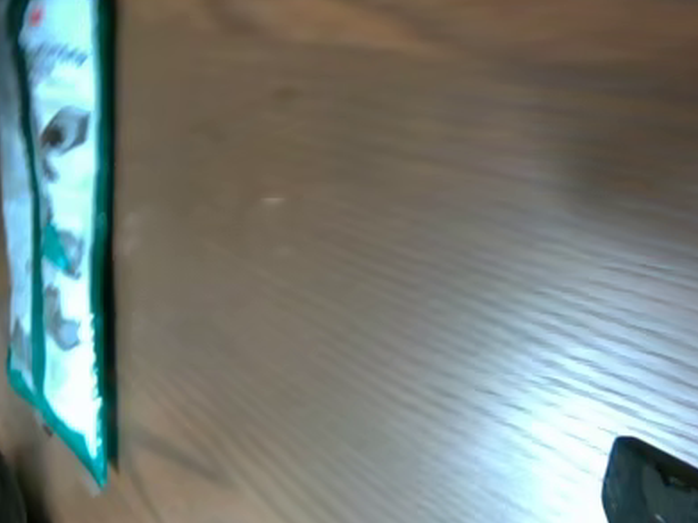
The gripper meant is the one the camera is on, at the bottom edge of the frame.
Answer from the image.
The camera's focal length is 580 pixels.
What lateral correction lines the TCP up with the green packet? Round it. Reply in plain English. About 12 cm to the left.
Tool tip moves 40 cm along its heading. Still short of the green packet afterwards? no
Along the gripper frame's vertical axis, how far is the green packet from where the gripper points? Round it. Reply in plain English. 8 cm up.
